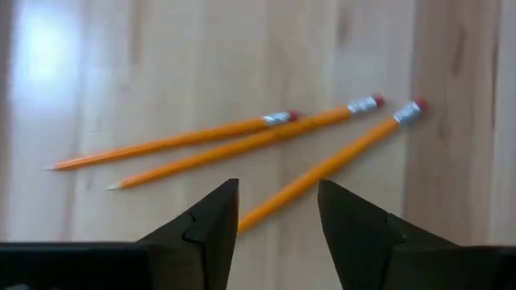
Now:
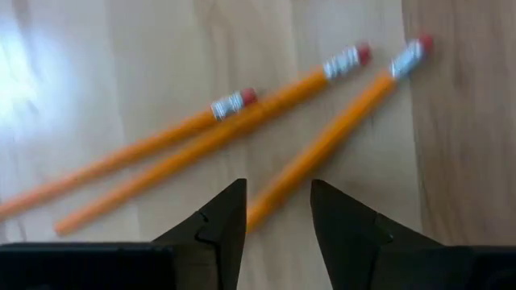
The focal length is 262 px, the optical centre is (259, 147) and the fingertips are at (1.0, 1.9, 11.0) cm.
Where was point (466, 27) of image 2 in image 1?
[451, 100]
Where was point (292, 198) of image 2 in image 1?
[308, 193]
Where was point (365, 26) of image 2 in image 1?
[382, 83]
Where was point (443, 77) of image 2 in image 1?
[431, 130]
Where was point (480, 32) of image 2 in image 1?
[460, 105]
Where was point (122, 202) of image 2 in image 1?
[175, 174]
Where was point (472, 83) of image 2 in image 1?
[450, 138]
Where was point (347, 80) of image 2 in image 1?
[363, 119]
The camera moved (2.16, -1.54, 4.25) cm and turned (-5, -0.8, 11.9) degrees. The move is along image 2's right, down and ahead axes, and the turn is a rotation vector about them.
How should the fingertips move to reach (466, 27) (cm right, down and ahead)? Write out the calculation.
In image 1: (451, 100)
Lens distortion: small
With the camera's turn undone = (451, 100) rotated by (5, 0.8, -11.9) degrees = (445, 35)
Parallax in x = 445 - 466 = -21 px
Pixels from centre = 445 - 259 = 186 px
Depth = (focal length * move right - pixels from centre * move ahead) / parallax = (262 * 2.16 - 186 * 4.25) / (-21) = (565.92 - 790.5) / (-21) = -224.58 / (-21) = 10.7 cm
Right of the camera ~ 8.6 cm
Down from the camera ~ -5.0 cm
Offset = (right, down, depth) - fingertips = (8.6, -5.0, 10.7) - (1.0, 1.9, 11.0) = (7.6, -6.9, -0.3) cm
Between the fingers? no
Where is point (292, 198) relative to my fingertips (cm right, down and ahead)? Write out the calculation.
In image 1: (308, 193)
Lens distortion: small
With the camera's turn undone = (308, 193) rotated by (5, 0.8, -11.9) degrees = (317, 159)
Parallax in y = 159 - 198 = -39 px
Pixels from centre = 159 - 147 = 12 px
Depth = (focal length * move down - pixels from centre * move ahead) / parallax = (262 * (-1.54) - 12 * 4.25) / (-39) = (-403.48 - 51) / (-39) = -454.48 / (-39) = 11.7 cm
Right of the camera = (x - centre x) * depth / focal length = (292 - 259) * 11.7 / 262 = 1.5 cm
Down from the camera = (y - centre y) * depth / focal length = (198 - 147) * 11.7 / 262 = 2.3 cm
Offset = (right, down, depth) - fingertips = (1.5, 2.3, 11.7) - (1.0, 1.9, 11.0) = (0.5, 0.4, 0.7) cm
Between the fingers? yes
